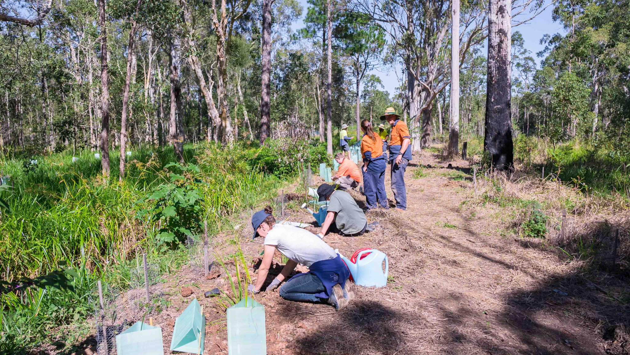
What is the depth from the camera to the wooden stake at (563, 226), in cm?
447.3
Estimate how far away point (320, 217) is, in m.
5.47
